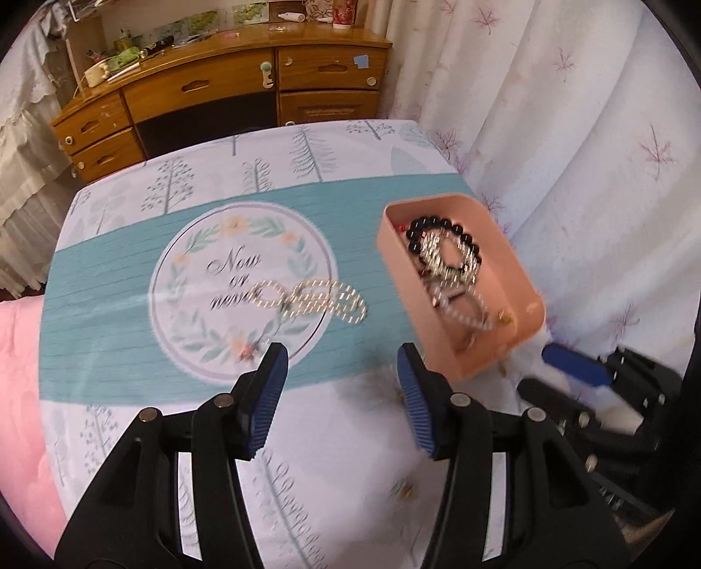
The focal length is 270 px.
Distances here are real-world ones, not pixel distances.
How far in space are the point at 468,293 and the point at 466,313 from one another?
0.022 m

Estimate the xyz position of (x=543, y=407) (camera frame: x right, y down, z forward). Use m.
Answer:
(0.116, 0.077, 0.110)

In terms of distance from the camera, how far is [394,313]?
0.255 m

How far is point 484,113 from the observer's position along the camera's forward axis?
0.415 meters

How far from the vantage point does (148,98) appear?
0.528 metres

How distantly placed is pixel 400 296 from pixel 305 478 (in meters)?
0.194

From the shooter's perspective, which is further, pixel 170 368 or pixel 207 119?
pixel 207 119

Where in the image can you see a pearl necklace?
[324,300]

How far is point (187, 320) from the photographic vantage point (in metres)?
0.229

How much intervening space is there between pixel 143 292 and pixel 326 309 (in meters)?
0.205

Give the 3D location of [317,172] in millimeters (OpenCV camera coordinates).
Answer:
(-35, -136, 337)

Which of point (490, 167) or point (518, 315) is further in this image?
point (490, 167)

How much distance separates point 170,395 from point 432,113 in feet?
2.371

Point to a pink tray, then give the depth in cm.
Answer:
(394, 263), 25.7 cm

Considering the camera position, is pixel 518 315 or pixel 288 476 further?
pixel 518 315

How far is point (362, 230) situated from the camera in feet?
0.980

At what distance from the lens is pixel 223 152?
34.7cm

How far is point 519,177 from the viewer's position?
0.399m

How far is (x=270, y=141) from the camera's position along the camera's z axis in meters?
0.366
